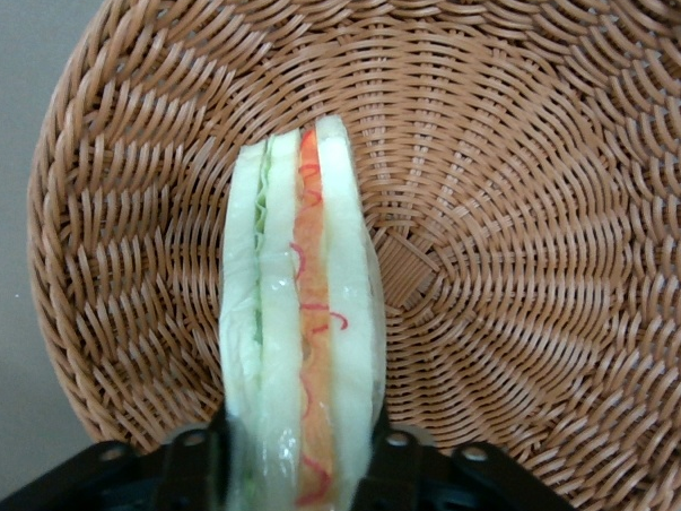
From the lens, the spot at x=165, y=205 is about 20.4 cm away.
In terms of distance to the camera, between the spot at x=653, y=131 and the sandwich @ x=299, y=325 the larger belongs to the spot at x=653, y=131.
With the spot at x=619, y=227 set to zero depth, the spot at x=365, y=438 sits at -7.1 cm.
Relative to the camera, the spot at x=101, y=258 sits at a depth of 18.6 cm.
